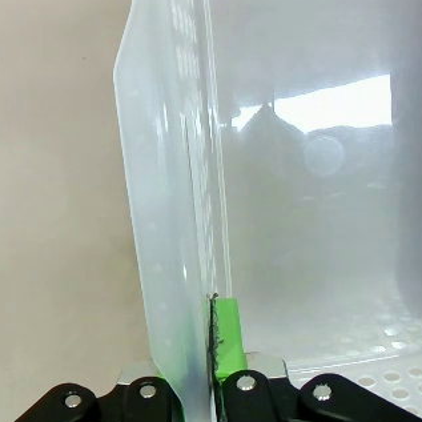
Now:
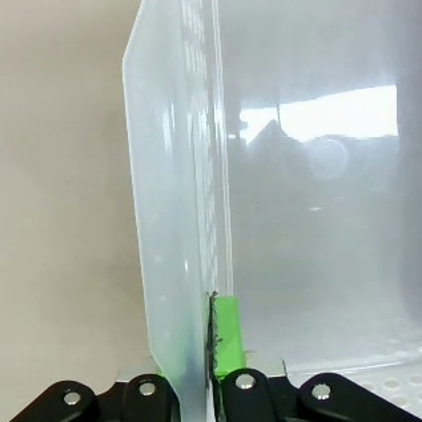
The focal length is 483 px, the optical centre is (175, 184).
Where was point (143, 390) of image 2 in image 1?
on the gripper
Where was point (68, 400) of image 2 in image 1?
on the gripper
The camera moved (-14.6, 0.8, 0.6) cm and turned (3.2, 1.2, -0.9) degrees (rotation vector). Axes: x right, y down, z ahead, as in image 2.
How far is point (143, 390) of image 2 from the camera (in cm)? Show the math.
Same point in image 1: it moves with the camera, so can't triangulate
Estimated depth ≈ 10.9 cm
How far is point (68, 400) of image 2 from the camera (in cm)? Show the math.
Same point in image 1: it moves with the camera, so can't triangulate
Estimated depth ≈ 10.5 cm
